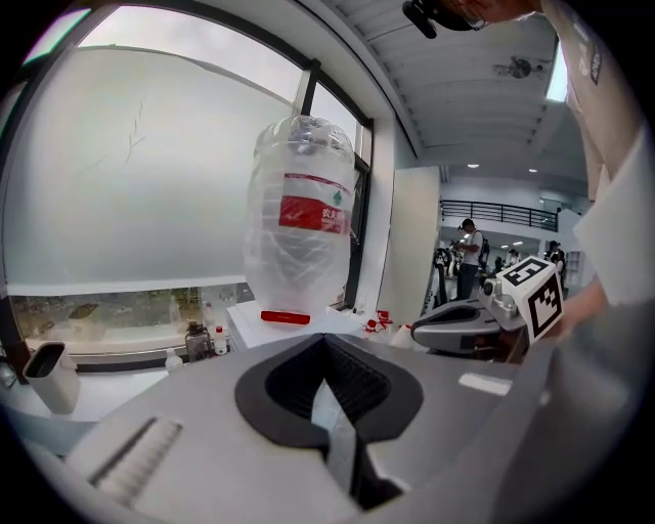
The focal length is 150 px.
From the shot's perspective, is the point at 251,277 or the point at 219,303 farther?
the point at 219,303

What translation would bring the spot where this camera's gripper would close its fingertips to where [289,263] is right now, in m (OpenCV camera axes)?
(-0.073, -0.047, 0.166)

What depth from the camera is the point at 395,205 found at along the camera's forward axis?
1.32 meters

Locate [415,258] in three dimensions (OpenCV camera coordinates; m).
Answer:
(0.771, -0.016, 1.216)

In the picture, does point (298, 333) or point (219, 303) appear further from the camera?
point (219, 303)

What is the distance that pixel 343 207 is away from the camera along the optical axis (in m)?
0.31

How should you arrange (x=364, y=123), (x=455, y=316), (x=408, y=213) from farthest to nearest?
(x=364, y=123) → (x=408, y=213) → (x=455, y=316)

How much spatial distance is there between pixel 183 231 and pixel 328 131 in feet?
2.43

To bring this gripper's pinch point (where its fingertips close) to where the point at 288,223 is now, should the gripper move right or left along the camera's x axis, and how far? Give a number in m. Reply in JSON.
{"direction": "left", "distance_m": 0.073}

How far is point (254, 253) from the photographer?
0.950ft

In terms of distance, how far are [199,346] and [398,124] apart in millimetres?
2656

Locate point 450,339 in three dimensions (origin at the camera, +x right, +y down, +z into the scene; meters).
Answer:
(0.138, 0.087, 0.131)

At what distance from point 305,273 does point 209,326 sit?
0.76 metres

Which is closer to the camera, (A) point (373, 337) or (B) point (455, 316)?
(B) point (455, 316)

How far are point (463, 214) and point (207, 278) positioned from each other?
28.128ft

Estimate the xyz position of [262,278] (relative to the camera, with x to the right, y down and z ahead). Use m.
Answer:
(-0.124, 0.037, 0.292)

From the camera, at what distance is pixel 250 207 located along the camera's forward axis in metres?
0.29

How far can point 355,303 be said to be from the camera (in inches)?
61.70

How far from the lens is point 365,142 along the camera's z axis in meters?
1.46

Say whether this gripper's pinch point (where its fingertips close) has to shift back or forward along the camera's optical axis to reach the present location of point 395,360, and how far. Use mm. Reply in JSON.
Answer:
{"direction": "back", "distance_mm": 51}

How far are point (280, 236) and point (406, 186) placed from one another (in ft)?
4.69

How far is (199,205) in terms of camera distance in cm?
59.3

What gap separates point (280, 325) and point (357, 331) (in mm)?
200

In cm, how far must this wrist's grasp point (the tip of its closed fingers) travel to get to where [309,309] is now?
21.9

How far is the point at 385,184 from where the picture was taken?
137.4 centimetres

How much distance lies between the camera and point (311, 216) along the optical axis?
270 millimetres

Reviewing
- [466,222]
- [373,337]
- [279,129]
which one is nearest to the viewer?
[279,129]
